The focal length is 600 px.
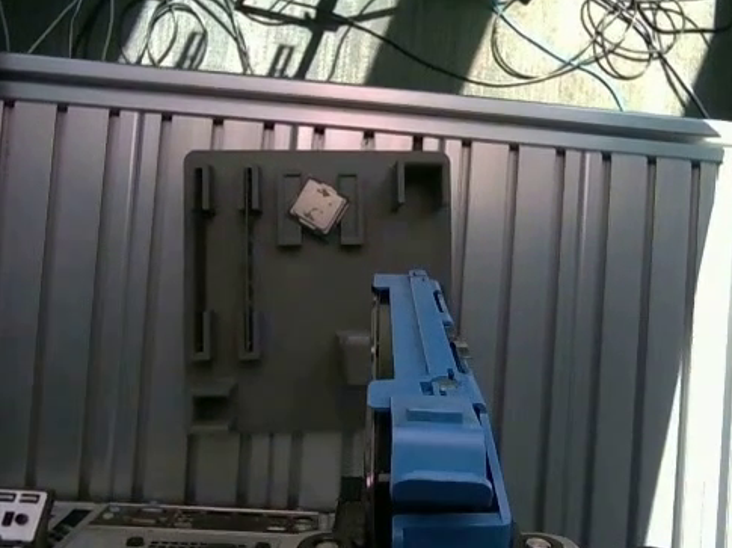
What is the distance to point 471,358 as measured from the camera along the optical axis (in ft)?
1.569

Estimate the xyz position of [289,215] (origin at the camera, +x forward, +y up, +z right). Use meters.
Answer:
(0.455, 0.045, -0.058)

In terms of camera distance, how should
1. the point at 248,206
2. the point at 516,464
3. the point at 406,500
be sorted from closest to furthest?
the point at 406,500 → the point at 248,206 → the point at 516,464

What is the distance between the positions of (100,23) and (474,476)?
1.444 metres

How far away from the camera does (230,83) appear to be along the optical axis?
473 mm

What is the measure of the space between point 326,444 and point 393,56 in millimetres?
1058

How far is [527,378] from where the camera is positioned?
481 mm

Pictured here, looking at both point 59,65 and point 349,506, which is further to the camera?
point 59,65

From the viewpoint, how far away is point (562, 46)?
1.343 meters

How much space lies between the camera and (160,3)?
1.299m

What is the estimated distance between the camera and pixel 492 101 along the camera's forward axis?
1.589ft

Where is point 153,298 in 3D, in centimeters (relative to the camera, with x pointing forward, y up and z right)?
(46.6, -1.9, -16.4)

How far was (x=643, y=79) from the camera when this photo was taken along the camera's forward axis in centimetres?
135.1

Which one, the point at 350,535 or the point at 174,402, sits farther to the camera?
the point at 174,402

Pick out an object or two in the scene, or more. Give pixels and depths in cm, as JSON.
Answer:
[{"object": "ribbed worktop", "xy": [578, 293], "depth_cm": 48.6}]

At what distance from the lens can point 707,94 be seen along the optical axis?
1.356 meters

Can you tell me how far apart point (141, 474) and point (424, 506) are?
0.415 metres

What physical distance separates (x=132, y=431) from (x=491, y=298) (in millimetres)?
299
